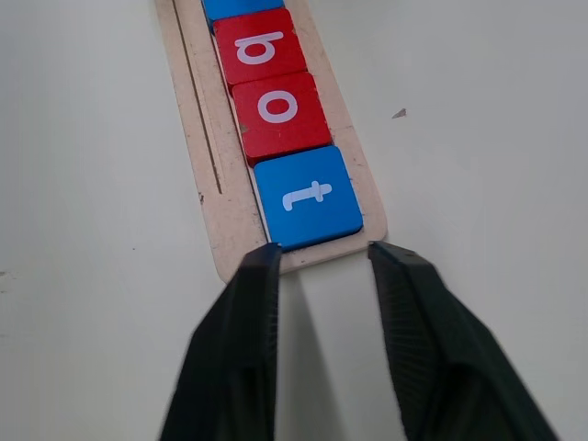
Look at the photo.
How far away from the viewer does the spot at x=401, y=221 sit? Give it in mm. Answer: 124 mm
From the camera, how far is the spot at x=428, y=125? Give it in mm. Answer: 134 mm
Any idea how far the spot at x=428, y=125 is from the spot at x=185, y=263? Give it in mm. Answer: 100 mm
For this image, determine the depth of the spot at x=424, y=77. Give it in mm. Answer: 139 mm
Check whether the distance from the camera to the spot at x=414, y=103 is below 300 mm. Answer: yes
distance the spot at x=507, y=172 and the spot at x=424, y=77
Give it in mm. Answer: 47 mm
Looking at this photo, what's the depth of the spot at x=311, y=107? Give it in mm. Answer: 126 mm
